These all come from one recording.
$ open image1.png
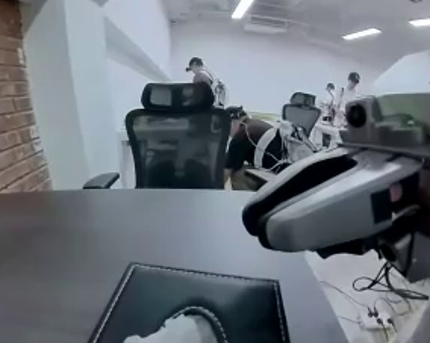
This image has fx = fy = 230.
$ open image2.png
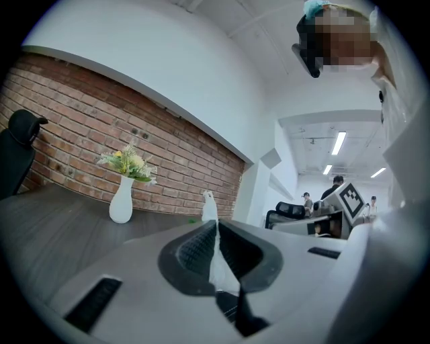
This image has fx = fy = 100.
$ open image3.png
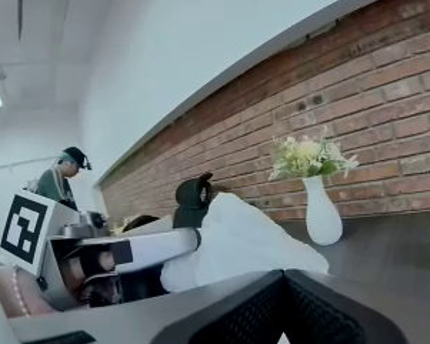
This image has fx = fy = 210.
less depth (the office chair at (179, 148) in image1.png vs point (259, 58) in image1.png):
office chair at (179, 148) in image1.png
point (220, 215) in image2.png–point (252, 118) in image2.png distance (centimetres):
116.2
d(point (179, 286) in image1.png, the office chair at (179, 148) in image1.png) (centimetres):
104.4
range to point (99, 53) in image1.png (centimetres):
101.6
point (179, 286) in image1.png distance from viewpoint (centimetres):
14.7
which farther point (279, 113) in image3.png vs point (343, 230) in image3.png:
point (279, 113) in image3.png
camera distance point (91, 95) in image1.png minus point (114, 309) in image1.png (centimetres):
81.7
